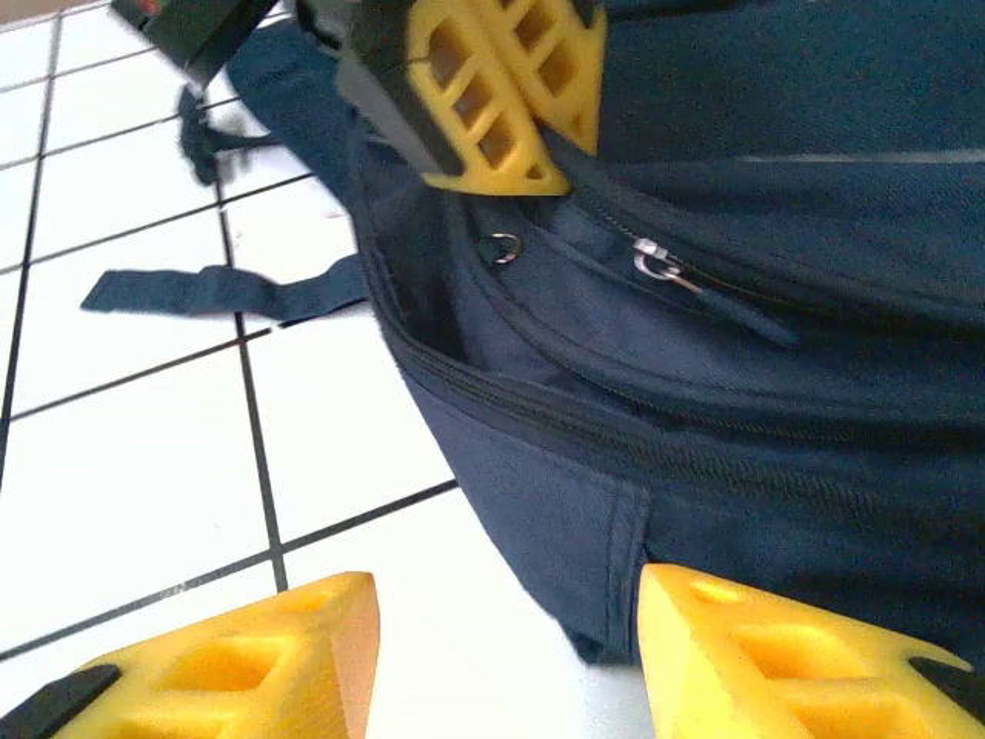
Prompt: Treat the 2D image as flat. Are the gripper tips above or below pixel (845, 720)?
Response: above

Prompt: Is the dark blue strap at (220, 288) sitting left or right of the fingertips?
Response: left

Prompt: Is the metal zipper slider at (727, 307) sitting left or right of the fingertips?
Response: right

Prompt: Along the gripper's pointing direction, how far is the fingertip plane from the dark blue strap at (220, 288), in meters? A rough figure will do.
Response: 0.19 m

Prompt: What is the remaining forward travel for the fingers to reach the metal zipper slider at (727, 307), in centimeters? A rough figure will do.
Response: 7 cm

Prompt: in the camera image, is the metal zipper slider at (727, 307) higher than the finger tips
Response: yes

